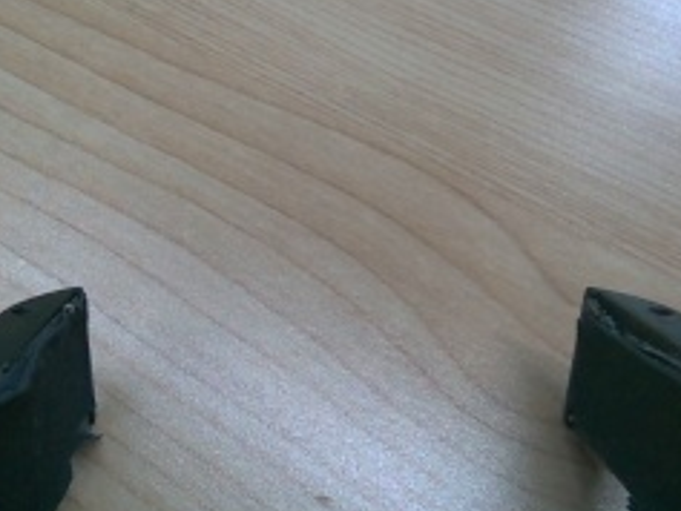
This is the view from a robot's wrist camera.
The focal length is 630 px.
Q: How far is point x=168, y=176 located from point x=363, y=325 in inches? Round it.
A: Estimated: 2 inches.
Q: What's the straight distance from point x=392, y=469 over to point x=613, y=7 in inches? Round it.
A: The distance is about 5 inches.
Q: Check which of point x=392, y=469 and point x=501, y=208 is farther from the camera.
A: point x=501, y=208
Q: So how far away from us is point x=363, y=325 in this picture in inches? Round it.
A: Somewhere near 4 inches.
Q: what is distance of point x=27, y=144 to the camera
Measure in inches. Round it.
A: 5 inches or so.
